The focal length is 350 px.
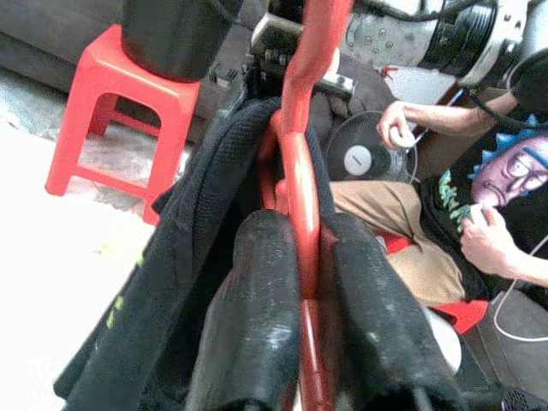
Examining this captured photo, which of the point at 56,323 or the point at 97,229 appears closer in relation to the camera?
the point at 56,323

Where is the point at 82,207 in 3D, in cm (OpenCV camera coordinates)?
(-55.5, 0.5, 98.4)

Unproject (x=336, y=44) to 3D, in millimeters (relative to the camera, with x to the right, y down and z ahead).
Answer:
(14, -37, 79)

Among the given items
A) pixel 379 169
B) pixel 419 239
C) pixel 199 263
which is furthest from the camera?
pixel 379 169

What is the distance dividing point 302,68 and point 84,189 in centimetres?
110.8

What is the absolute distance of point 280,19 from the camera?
0.218m

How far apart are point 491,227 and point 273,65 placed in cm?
61.0

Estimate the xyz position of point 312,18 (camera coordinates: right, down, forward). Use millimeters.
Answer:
(7, -40, 73)

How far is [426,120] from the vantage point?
0.780 m

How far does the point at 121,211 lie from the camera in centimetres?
104.0

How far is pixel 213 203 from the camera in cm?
11.4

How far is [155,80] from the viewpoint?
2.768ft

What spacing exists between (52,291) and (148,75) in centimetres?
55.7

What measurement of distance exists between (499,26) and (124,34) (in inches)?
31.23

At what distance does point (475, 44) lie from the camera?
0.257 metres

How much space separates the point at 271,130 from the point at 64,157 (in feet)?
3.087

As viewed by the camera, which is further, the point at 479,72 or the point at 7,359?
the point at 7,359

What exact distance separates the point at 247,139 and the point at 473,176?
2.710ft

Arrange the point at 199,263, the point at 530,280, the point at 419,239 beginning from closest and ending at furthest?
the point at 199,263 → the point at 530,280 → the point at 419,239

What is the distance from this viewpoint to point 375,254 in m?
0.070

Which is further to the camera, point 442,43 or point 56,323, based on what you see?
point 56,323

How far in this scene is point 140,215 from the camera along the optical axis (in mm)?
1063

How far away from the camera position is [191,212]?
11.2 cm
